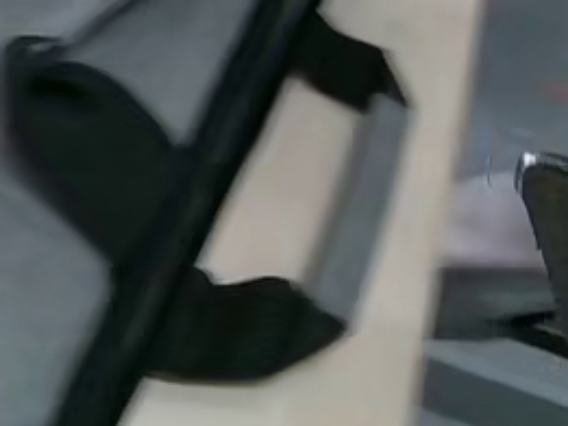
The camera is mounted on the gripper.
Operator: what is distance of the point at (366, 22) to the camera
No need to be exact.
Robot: 0.34 metres.
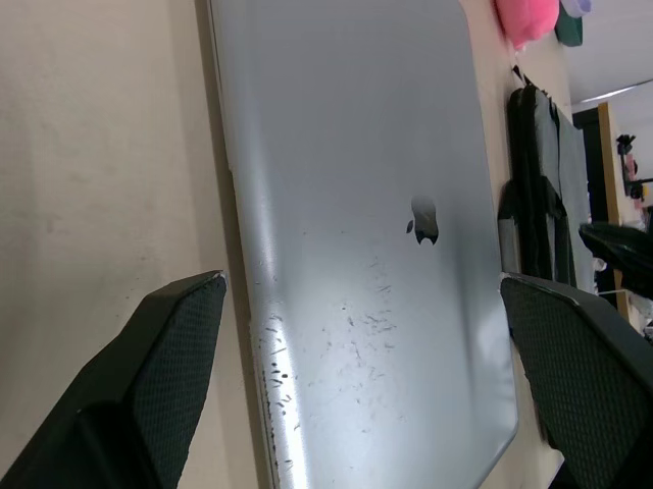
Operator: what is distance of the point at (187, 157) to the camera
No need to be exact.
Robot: 0.12 metres.
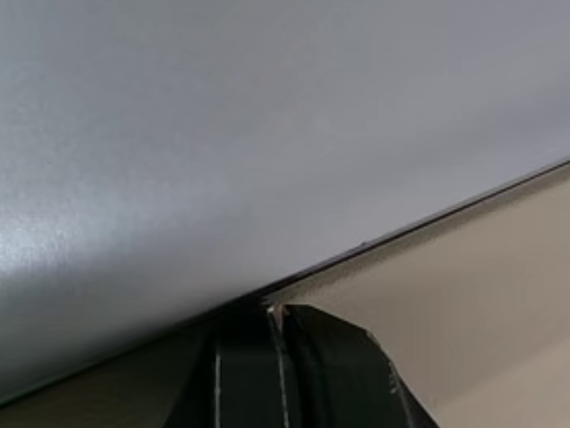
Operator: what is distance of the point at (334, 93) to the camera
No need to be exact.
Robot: 0.10 metres.
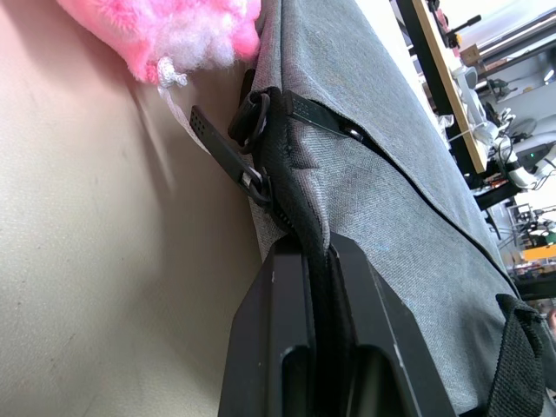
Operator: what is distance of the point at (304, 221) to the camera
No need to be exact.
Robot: 0.08 metres.
